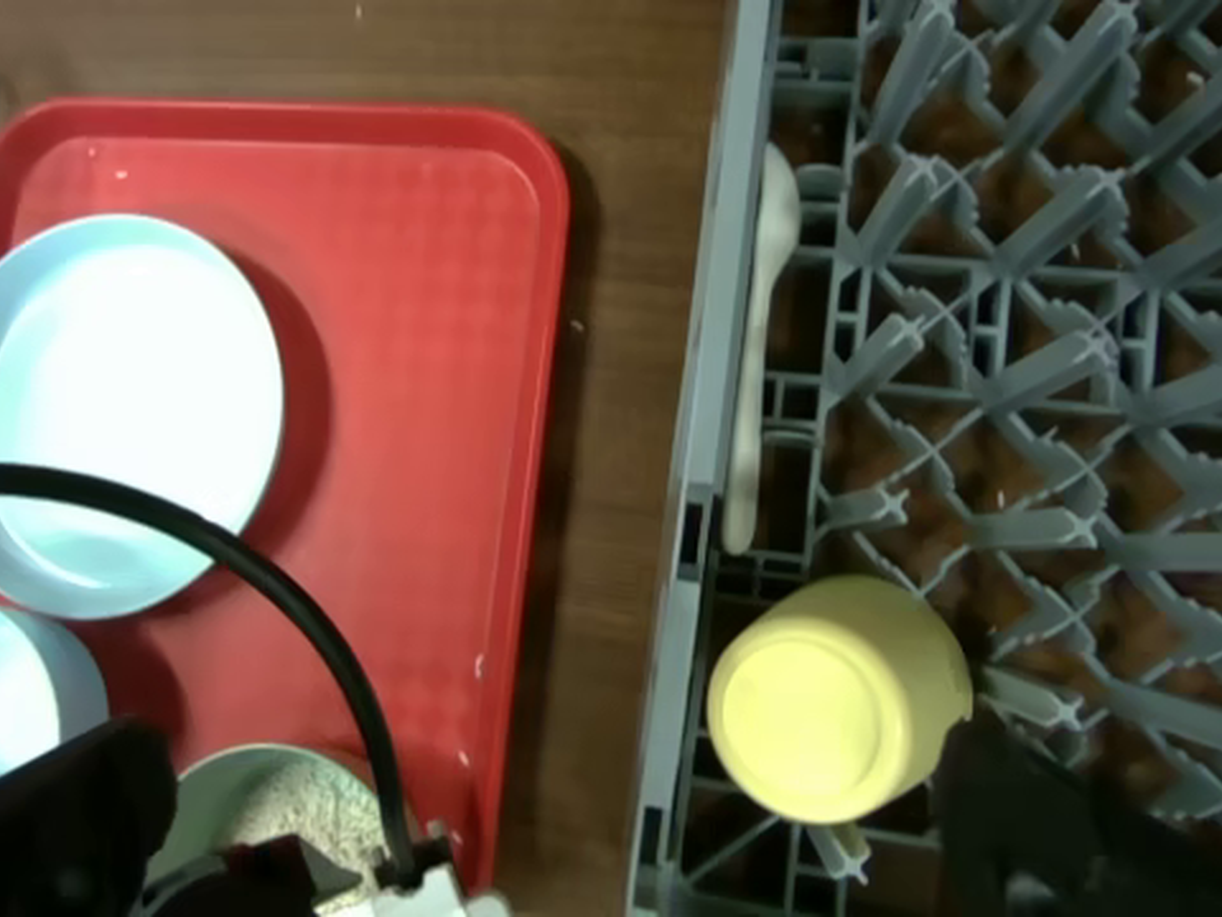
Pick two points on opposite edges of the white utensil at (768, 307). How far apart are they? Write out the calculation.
Real size ≈ 15.0 cm
Edges: (740, 554), (785, 160)
Apparent size = √((785 - 740)² + (554 - 160)²) = 397 px
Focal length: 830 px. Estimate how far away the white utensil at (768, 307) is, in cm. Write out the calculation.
Depth = focal length · real size / apparent size = 830 · 15.0 / 397 = 31.4 cm
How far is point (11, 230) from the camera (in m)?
0.41
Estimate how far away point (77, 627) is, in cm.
38.1
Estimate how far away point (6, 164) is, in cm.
40.6
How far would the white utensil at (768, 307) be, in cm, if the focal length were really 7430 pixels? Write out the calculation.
Depth = focal length · real size / apparent size = 7430 · 15.0 / 397 = 280.7 cm
